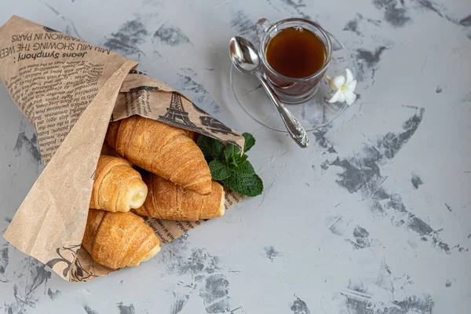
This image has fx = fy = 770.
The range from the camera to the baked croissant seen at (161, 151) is 73.3cm.
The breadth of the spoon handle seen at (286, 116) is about 1.2cm.
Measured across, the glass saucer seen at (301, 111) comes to 12.9cm.
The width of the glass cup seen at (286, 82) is 7.2cm.
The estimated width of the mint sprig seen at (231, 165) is 5.5cm.
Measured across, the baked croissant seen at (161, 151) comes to 4.8cm.
